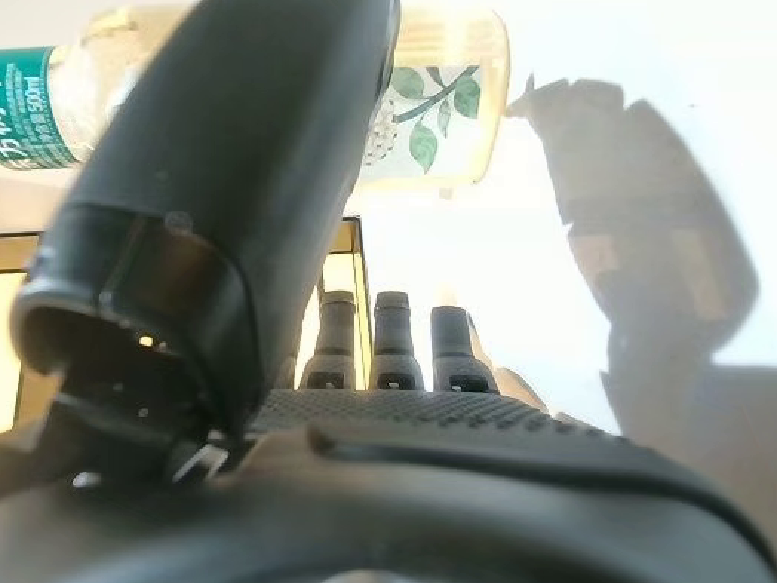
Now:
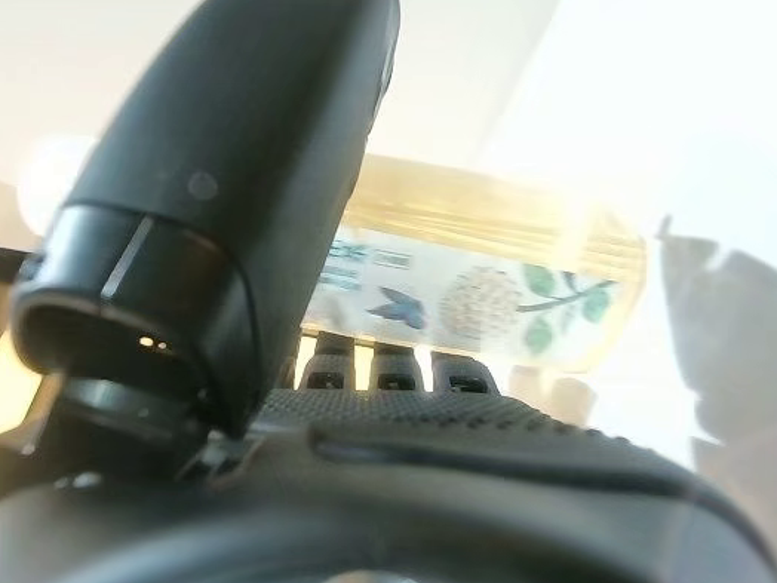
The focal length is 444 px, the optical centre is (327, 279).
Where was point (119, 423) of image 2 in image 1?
on the gripper
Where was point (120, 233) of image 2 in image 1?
on the gripper
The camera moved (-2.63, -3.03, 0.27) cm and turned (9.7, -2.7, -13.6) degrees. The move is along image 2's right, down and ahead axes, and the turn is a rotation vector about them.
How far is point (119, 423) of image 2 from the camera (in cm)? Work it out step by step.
Same point in image 1: it moves with the camera, so can't triangulate
Estimated depth ≈ 5.2 cm
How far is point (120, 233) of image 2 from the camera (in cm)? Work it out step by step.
Same point in image 1: it moves with the camera, so can't triangulate
Estimated depth ≈ 5.1 cm
